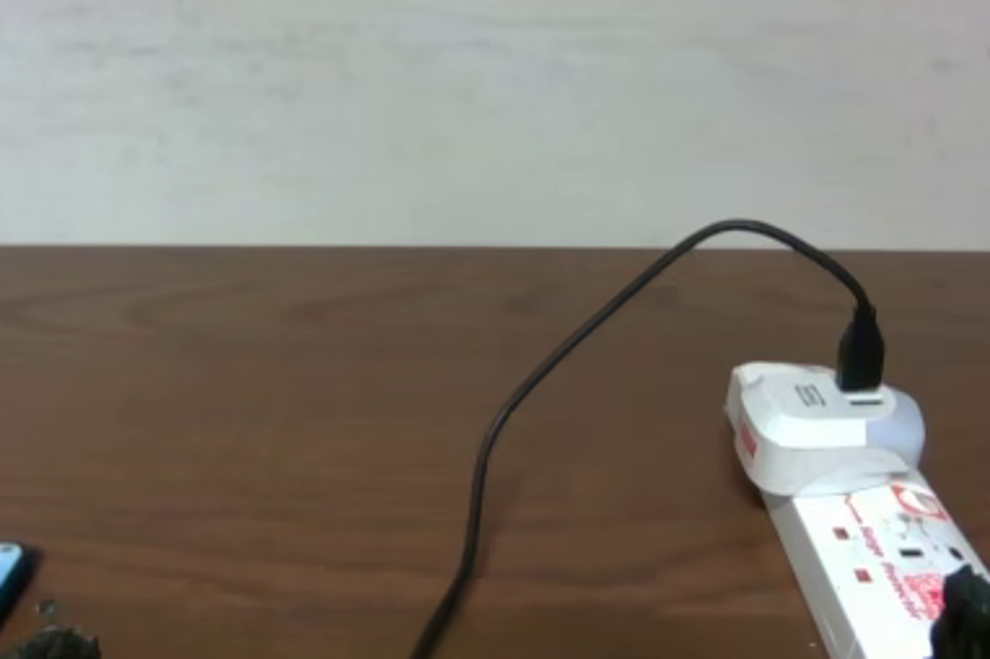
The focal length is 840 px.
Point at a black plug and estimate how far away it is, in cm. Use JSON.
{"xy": [861, 354], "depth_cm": 33.2}
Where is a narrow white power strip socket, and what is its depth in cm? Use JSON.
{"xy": [828, 442], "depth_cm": 32.7}
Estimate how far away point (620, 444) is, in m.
0.41
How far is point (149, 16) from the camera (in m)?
0.54
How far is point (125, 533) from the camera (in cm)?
35.9
